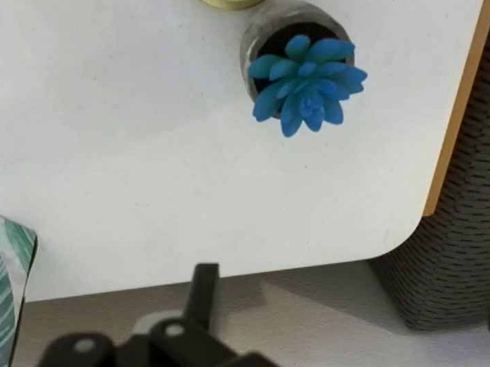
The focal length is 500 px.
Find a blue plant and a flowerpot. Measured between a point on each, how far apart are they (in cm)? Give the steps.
Blue plant: pixel (311, 75), depth ≈ 25.0 cm
Flowerpot: pixel (289, 17), depth ≈ 25.2 cm
Difference in the image plane ≈ 3.2 cm
Depth difference = 25.2 - 25.0 = 0.2 cm
Straight-line distance = √(difference in the image plane² + depth difference²) = √(3.2² + 0.2²) = 3.2 cm
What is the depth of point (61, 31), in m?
0.287
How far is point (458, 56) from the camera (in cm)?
33.9
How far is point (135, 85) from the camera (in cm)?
31.5
